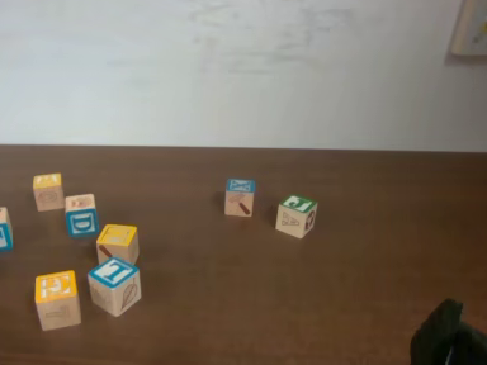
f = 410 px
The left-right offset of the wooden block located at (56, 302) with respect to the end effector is 0.096m left.
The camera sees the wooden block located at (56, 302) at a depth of 0.305m.
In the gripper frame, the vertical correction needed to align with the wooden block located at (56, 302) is 0.128m down.
